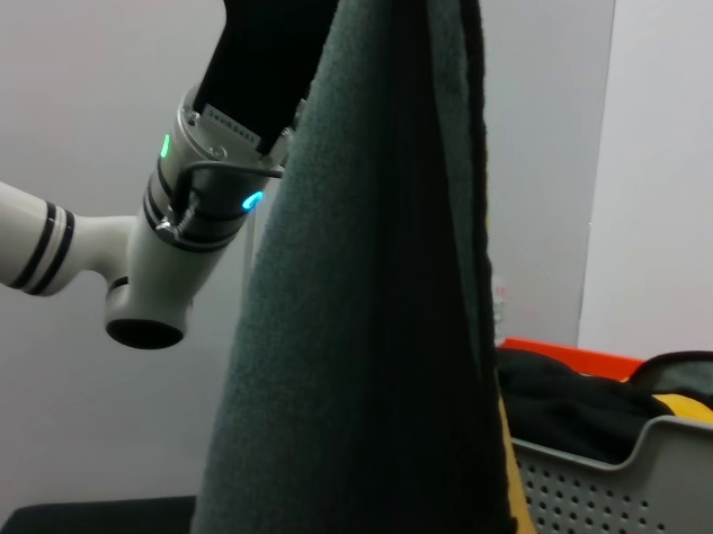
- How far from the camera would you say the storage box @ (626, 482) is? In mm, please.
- About 397 mm from the camera.
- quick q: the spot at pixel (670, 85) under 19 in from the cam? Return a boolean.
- False
